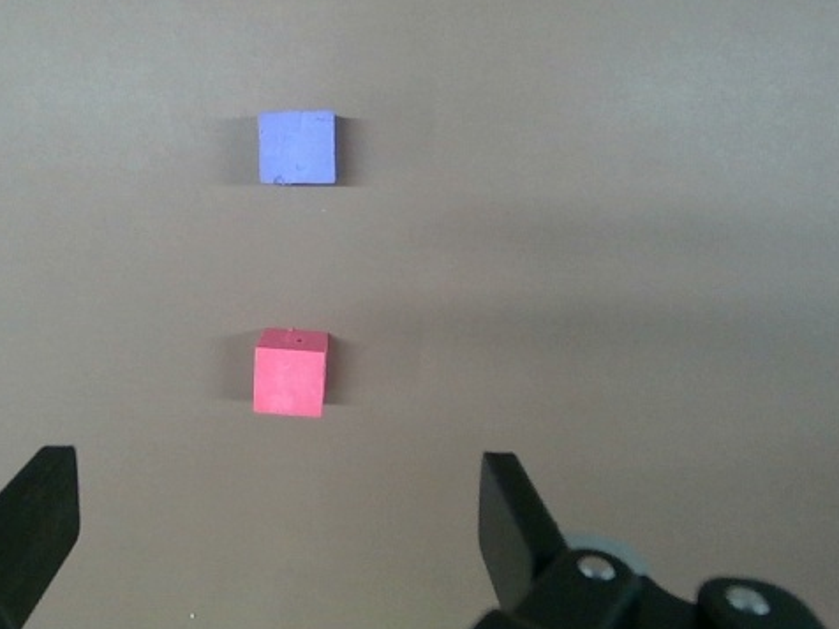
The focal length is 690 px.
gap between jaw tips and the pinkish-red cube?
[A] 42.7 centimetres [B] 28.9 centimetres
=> A
